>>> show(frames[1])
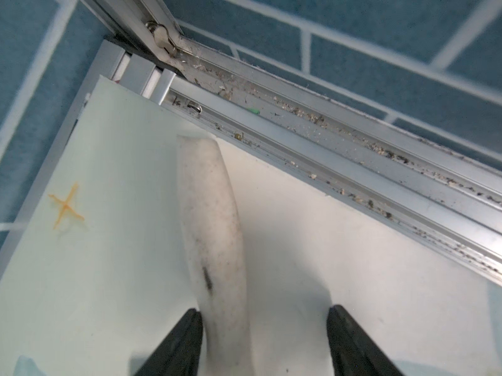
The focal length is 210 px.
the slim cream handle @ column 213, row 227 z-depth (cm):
9
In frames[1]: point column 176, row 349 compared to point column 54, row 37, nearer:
point column 176, row 349
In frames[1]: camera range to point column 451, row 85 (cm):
10
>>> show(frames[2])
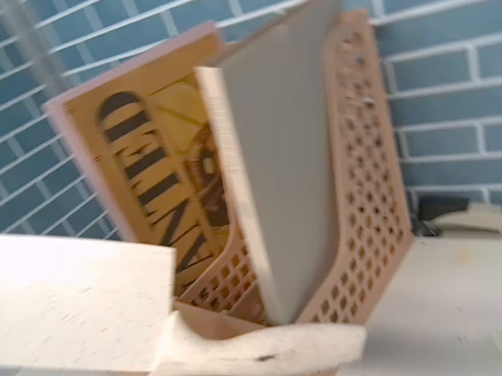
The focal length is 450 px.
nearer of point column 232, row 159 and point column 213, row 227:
point column 232, row 159
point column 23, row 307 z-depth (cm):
26
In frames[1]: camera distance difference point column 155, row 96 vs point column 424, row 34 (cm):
8
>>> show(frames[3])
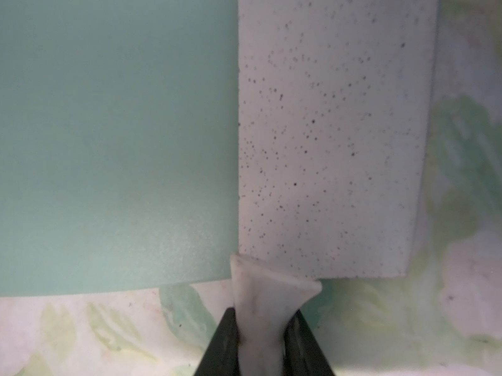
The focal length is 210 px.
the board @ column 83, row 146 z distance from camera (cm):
9
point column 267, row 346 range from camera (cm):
8
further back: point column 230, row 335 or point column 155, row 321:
point column 155, row 321
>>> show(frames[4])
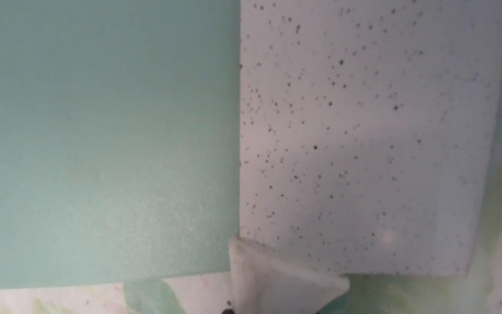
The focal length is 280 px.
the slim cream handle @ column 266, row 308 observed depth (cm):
8
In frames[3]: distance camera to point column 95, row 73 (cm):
9
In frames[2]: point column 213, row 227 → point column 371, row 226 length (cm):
18
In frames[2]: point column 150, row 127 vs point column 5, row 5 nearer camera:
point column 150, row 127
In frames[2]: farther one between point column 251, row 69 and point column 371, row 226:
point column 371, row 226
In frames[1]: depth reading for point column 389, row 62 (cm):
11
